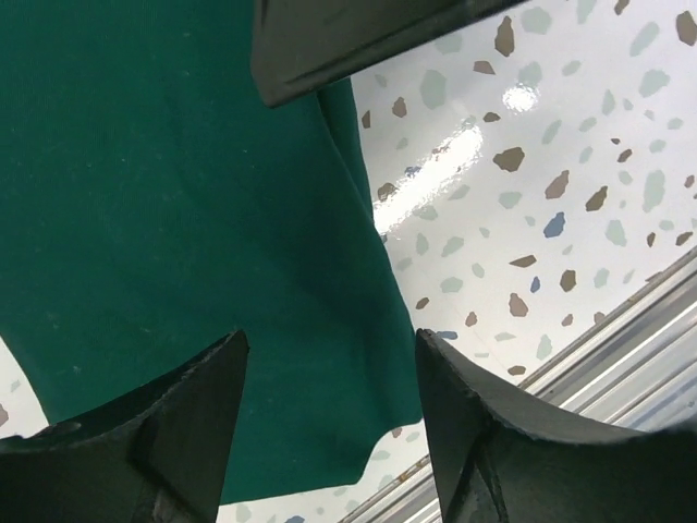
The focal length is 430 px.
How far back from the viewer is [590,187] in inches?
10.88

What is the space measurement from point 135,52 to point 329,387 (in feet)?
0.633

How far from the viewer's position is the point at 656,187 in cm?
28.2

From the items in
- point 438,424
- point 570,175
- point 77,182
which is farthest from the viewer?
point 570,175

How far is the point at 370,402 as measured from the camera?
10.06 inches

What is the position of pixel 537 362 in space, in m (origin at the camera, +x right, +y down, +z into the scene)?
(0.135, 0.072, 0.313)

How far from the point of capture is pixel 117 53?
0.178 meters

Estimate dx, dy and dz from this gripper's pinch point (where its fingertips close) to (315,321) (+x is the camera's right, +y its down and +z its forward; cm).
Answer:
(-1.4, 0.7, 8.7)

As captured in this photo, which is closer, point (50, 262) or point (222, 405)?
point (222, 405)

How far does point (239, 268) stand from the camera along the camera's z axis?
0.710ft

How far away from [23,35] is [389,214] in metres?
0.192

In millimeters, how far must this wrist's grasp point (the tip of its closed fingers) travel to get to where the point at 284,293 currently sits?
84

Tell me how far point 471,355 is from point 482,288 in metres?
0.052

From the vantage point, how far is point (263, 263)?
21.8 centimetres

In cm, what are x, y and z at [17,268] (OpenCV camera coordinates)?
(-16.3, 0.2, 20.2)

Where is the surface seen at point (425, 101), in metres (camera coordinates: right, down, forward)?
(0.041, -0.095, 0.248)

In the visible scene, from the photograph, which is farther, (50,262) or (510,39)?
(510,39)

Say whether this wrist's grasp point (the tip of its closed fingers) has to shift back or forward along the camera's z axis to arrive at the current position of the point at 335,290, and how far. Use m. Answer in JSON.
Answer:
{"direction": "forward", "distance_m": 0.081}

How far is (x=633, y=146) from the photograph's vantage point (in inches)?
10.68

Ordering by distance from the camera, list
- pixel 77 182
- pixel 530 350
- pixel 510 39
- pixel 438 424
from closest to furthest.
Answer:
1. pixel 438 424
2. pixel 77 182
3. pixel 510 39
4. pixel 530 350

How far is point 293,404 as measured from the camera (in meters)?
0.245

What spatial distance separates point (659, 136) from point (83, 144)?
13.02 inches

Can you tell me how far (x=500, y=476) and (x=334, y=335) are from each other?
6.87 inches

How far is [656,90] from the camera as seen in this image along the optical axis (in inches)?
10.32

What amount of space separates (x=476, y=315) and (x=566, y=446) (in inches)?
9.99

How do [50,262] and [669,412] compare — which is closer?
[50,262]

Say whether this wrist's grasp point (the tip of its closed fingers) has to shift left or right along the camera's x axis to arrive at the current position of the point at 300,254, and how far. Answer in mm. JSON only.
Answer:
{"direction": "left", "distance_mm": 20}
